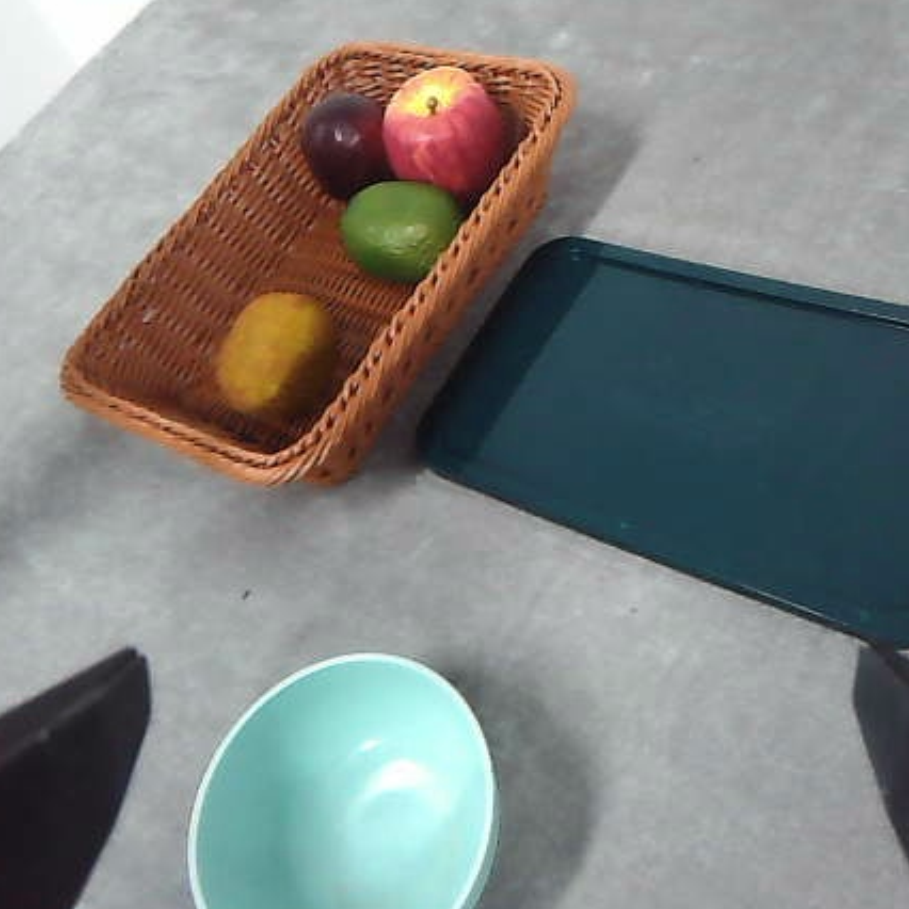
the wicker basket @ (165, 376) to the golden oval fruit @ (274, 353) dist: 99 millimeters.
3D distance between the tray @ (741, 434) and the bowl @ (348, 816): 241 millimeters.
the golden oval fruit span across: 57 millimeters.
the desk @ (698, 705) z-depth: 390 millimeters.
